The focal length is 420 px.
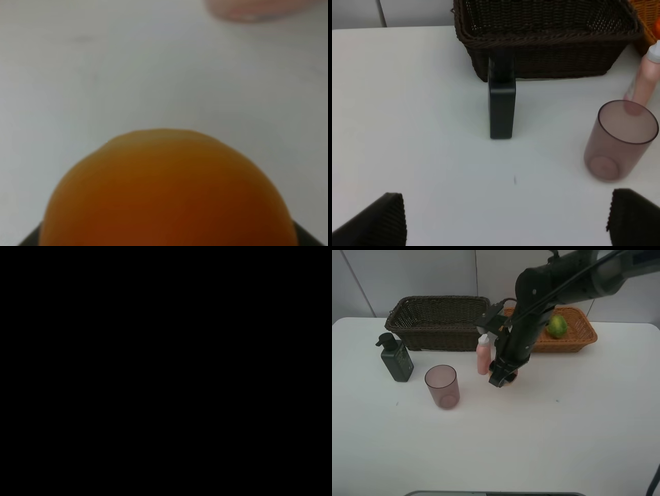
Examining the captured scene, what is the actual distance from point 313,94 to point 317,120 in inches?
0.52

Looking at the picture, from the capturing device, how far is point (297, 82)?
0.660 ft

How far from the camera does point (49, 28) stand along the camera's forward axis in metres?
0.19

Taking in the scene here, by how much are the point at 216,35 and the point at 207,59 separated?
11 mm

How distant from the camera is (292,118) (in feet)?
0.67

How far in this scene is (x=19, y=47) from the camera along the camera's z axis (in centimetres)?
19.1

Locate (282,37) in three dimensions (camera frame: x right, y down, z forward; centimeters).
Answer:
(5.4, -3.9, 19.8)

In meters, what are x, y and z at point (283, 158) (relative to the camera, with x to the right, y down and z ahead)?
(0.058, 0.017, 0.207)

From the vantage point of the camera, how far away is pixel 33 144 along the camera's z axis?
0.20 meters

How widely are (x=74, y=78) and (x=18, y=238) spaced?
0.08m

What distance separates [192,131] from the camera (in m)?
0.20

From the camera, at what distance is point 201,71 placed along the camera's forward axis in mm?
198

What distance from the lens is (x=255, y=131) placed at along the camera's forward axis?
20.4 cm

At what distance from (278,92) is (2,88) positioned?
12.8 cm

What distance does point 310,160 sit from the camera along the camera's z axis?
20.7 cm

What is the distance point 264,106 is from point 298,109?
0.02m

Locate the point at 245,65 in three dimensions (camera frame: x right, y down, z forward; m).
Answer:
(0.038, -0.027, 0.199)

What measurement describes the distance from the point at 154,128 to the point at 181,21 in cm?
5.1
